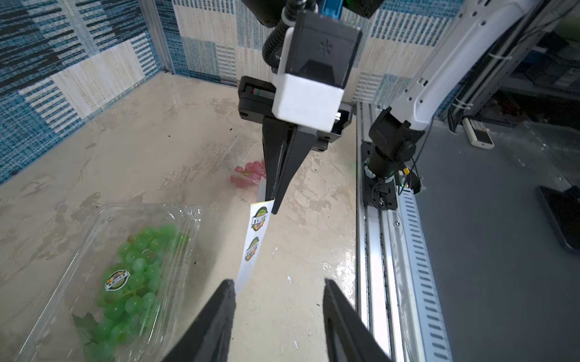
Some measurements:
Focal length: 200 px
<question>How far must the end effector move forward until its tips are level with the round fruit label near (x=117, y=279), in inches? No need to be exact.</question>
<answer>5 inches</answer>
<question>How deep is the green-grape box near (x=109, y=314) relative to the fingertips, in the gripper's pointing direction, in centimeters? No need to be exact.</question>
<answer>9 centimeters</answer>
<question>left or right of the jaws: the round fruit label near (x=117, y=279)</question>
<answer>Left</answer>
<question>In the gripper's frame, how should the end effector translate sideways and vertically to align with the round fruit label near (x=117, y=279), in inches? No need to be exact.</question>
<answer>Left by 8 inches, then down by 6 inches</answer>
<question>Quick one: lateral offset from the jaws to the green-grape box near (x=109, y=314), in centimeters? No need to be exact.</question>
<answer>Left by 21 centimeters</answer>
